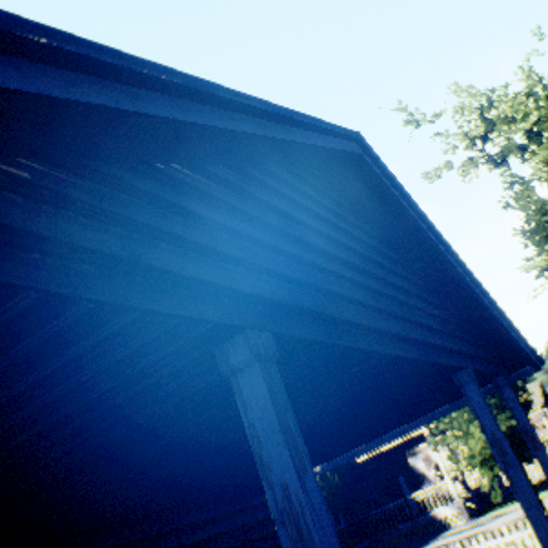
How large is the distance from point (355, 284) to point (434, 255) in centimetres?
260

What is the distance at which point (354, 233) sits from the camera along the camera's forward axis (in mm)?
6142

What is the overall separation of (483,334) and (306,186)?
4762 mm

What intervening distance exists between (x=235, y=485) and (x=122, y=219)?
7240mm

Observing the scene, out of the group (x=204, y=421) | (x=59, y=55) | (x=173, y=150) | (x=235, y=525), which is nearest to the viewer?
(x=59, y=55)

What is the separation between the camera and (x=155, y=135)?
9.30 feet

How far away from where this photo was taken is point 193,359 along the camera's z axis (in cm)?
328

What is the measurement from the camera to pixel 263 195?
14.5ft

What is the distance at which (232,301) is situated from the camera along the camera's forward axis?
10.5 ft

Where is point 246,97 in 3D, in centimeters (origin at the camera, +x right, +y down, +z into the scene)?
(-15, -99, 314)

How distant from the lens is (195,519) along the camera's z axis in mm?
9715

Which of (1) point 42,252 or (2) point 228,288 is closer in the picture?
(1) point 42,252

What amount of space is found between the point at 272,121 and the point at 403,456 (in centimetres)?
3859

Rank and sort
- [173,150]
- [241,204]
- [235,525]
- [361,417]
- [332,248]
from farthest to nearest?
1. [235,525]
2. [361,417]
3. [332,248]
4. [241,204]
5. [173,150]

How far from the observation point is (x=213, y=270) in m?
3.19

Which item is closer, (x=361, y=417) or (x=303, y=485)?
(x=303, y=485)

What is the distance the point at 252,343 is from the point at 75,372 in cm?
87

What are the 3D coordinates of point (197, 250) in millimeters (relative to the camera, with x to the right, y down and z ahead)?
(-408, -140, 3145)

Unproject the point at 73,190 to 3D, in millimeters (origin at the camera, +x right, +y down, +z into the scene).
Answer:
(-857, -368, 2500)

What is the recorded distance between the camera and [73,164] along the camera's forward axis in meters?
2.59

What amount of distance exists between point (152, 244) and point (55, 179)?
21.9 inches

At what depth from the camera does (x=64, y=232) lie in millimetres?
2325
